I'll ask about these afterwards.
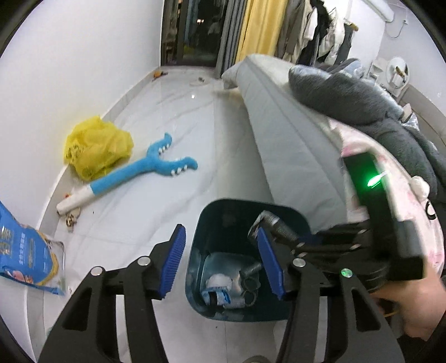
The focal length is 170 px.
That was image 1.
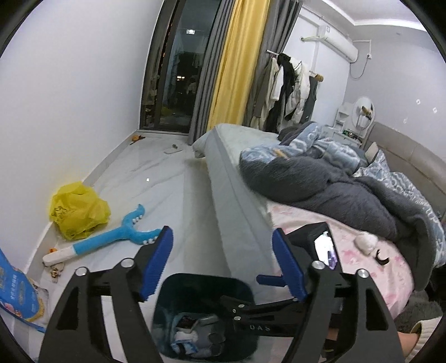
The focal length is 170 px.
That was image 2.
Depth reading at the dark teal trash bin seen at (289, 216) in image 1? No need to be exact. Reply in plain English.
Close to 33 centimeters.
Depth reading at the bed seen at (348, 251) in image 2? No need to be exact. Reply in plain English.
28 centimeters from the camera.
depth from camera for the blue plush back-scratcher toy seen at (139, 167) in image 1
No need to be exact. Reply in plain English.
I'd estimate 66 centimeters.
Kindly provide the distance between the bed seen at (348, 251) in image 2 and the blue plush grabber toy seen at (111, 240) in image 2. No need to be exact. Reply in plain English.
About 87 centimeters apart.
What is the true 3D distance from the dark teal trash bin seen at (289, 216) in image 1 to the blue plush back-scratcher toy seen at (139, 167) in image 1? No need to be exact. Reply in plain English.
It comes to 60 centimeters.
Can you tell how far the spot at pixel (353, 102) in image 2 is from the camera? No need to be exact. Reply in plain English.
It's roughly 186 centimeters from the lens.
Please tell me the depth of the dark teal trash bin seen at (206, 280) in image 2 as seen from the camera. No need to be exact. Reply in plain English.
I'd estimate 38 centimeters.
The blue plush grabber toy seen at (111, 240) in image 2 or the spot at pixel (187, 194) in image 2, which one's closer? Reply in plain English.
Closer: the blue plush grabber toy seen at (111, 240) in image 2
